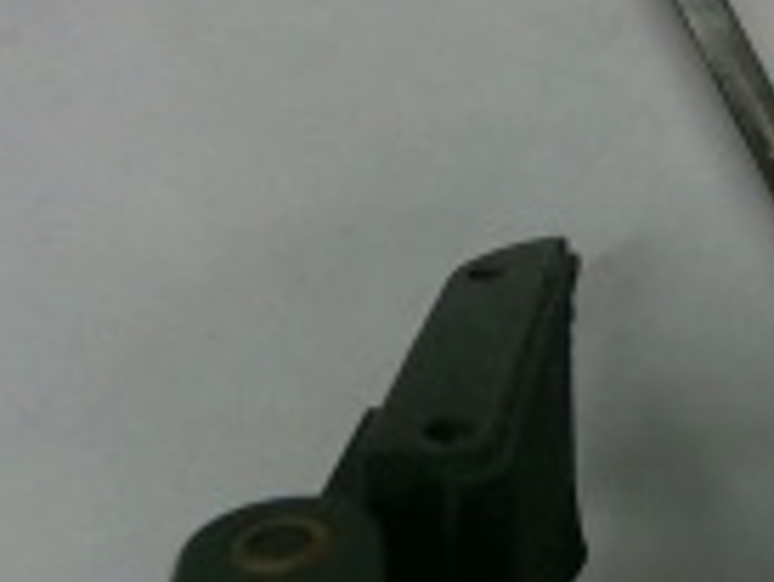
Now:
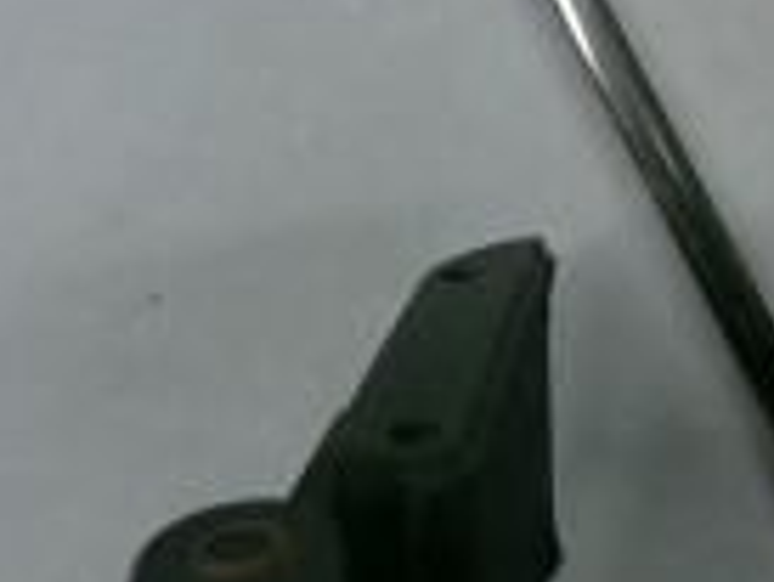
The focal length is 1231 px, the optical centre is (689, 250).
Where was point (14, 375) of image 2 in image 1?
[506, 22]
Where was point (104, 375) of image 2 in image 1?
[593, 36]
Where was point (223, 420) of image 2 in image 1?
[700, 100]
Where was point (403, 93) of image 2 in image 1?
out of view
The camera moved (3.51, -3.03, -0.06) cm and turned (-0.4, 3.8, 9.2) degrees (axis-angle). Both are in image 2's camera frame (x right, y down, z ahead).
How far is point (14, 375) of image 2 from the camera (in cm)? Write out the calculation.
In image 1: (506, 22)
Lens distortion: small
With the camera's turn undone = (506, 22) rotated by (0.4, -3.8, -9.2) degrees = (386, 49)
Parallax in x = 386 - 14 = 372 px
Pixels from centre = 386 - 689 = -303 px
Depth = (focal length × move right - pixels from centre × move ahead) / parallax = (1231 × 3.51 - (-303) × (-0.06)) / 372 = (4320.81 - 18.18) / 372 = 4302.63 / 372 = 11.6 cm
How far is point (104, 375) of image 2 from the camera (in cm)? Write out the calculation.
In image 1: (593, 36)
Lens distortion: small
With the camera's turn undone = (593, 36) rotated by (0.4, -3.8, -9.2) degrees = (476, 50)
Parallax in x = 476 - 104 = 372 px
Pixels from centre = 476 - 689 = -213 px
Depth = (focal length × move right - pixels from centre × move ahead) / parallax = (1231 × 3.51 - (-213) × (-0.06)) / 372 = (4320.81 - 12.78) / 372 = 4308.03 / 372 = 11.6 cm
